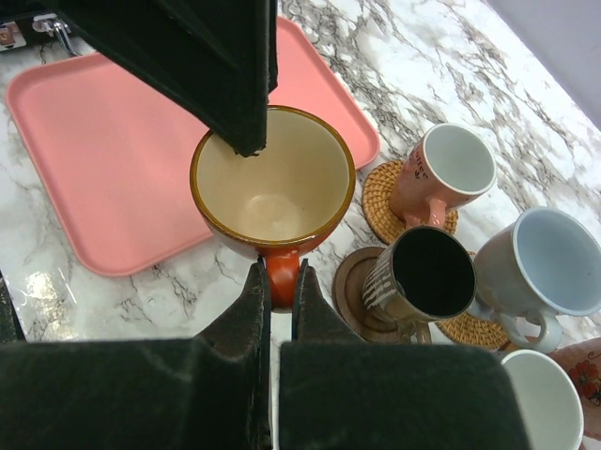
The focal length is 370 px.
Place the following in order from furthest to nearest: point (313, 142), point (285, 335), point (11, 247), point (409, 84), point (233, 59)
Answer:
point (409, 84)
point (11, 247)
point (313, 142)
point (233, 59)
point (285, 335)

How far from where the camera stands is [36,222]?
0.29m

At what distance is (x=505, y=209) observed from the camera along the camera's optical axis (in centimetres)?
41.8

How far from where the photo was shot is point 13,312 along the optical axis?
0.876 ft

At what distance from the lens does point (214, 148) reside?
15.1cm

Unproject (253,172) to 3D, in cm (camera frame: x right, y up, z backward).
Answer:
(-2.3, 2.5, -17.0)

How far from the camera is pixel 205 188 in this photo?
144 mm

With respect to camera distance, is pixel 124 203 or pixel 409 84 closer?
pixel 124 203

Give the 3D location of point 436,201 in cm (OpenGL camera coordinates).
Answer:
(10.8, 2.1, -29.9)

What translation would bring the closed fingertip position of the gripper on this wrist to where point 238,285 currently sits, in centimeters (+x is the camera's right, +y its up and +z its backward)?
(-4.8, -3.0, -16.5)

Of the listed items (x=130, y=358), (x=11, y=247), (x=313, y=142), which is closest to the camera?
(x=130, y=358)

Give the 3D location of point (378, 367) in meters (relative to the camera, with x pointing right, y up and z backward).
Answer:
(0.007, -0.012, -0.032)

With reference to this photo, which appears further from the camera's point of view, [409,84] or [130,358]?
[409,84]

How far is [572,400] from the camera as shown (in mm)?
244

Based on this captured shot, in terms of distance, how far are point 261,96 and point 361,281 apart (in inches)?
9.20

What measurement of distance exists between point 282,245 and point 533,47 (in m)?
0.62

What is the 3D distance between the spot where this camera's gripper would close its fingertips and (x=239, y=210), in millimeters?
41

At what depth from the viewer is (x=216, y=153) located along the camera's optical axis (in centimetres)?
15.2

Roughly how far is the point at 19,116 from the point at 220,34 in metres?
0.30

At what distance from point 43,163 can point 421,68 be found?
1.433ft

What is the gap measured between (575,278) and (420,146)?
0.534 ft

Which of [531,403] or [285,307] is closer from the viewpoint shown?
[285,307]

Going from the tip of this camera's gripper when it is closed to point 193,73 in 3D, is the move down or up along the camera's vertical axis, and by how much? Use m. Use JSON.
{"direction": "up", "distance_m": 0.071}

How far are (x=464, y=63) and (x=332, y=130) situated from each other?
44.7cm

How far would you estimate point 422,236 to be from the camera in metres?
0.28

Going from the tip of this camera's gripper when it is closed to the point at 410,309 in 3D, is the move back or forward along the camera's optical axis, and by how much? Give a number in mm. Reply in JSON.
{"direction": "forward", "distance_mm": 95}

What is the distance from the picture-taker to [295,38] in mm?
437
